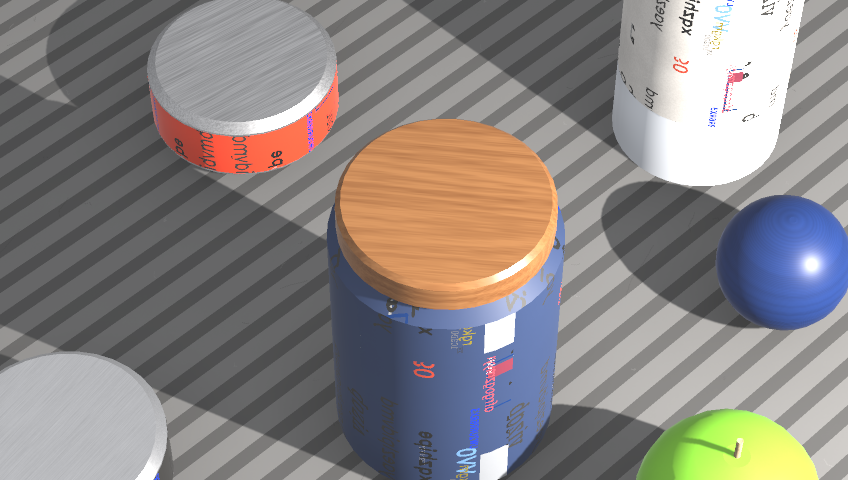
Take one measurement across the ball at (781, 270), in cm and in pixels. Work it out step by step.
Actual size ≈ 5.5 cm
Edge pixels: (781, 195), (781, 329)
Size in the image = 329 - 195 = 134 px
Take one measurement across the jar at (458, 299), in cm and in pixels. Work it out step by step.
Actual size ≈ 8.6 cm
Edge pixels: (330, 299), (560, 299)
Size in the image = 560 - 330 = 230 px
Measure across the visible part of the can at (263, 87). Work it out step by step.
Actual size ≈ 8.3 cm
Edge pixels: (149, 87), (337, 87)
Size in the image = 337 - 149 = 188 px
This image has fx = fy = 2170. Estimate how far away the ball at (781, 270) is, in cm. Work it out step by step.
Distance from the camera = focal length × actual size / size in the image = 2170 × 5.5 / 134 = 89.1 cm
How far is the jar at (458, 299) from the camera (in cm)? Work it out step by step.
Distance from the camera = focal length × actual size / size in the image = 2170 × 8.6 / 230 = 81.1 cm
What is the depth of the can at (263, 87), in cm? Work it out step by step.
Distance from the camera = focal length × actual size / size in the image = 2170 × 8.3 / 188 = 95.8 cm
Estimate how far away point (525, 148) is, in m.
0.81
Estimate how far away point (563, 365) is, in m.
0.91
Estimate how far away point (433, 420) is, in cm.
82.5
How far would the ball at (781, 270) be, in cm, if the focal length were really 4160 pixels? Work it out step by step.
Distance from the camera = focal length × actual size / size in the image = 4160 × 5.5 / 134 = 170.7 cm
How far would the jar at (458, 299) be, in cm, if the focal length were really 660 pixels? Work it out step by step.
Distance from the camera = focal length × actual size / size in the image = 660 × 8.6 / 230 = 24.7 cm
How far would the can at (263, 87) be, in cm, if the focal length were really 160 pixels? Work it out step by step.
Distance from the camera = focal length × actual size / size in the image = 160 × 8.3 / 188 = 7.1 cm
